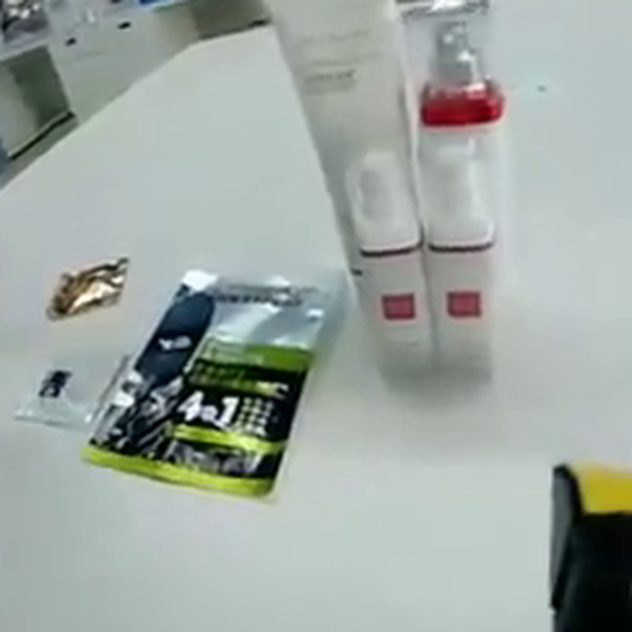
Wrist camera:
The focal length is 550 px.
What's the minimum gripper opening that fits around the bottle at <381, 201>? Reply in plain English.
The bottle at <381, 201> is roughly 1.0 in across.
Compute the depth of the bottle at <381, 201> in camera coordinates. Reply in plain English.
The z-distance from the camera to the bottle at <381, 201> is 8.4 in.
